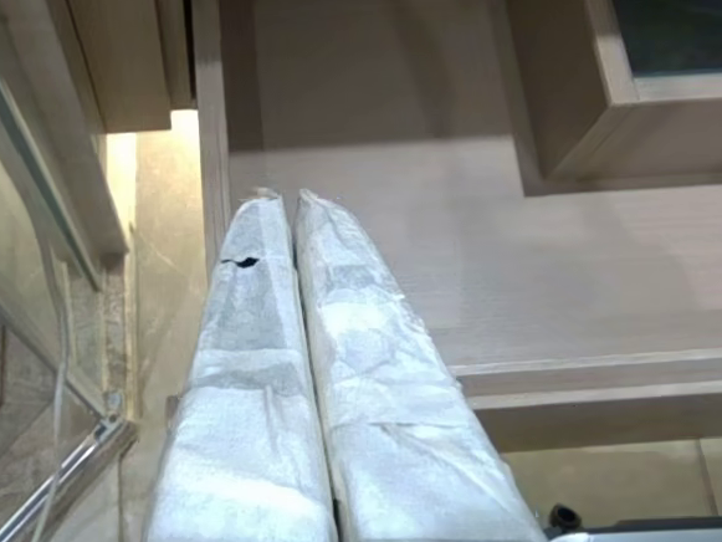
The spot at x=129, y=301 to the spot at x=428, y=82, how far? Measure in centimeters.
37.1 centimeters

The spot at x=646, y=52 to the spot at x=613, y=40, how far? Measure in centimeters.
22.0 centimeters

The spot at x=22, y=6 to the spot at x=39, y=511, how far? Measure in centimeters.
47.1 centimeters

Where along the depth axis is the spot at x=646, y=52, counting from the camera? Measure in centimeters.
75.9 centimeters

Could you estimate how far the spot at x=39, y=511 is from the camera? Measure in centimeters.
69.4 centimeters

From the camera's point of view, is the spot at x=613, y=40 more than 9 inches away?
yes

